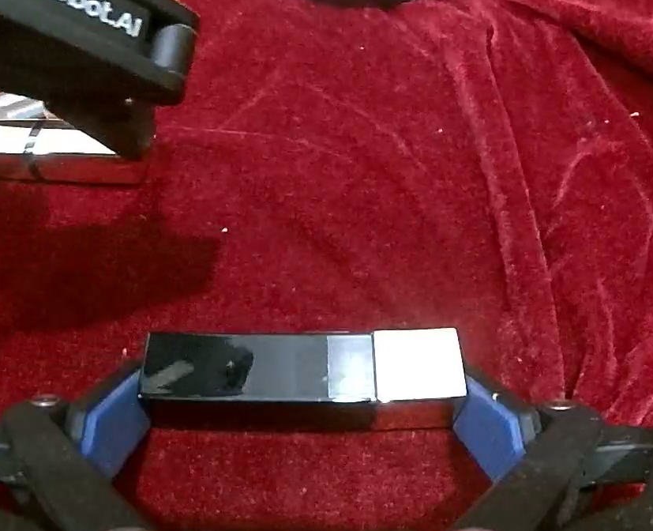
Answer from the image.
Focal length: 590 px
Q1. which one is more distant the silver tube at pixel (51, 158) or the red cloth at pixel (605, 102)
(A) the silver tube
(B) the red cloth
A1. B

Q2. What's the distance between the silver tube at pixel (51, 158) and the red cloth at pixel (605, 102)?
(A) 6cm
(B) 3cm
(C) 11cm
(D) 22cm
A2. D

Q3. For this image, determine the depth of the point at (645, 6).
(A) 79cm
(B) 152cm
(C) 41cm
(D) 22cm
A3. D

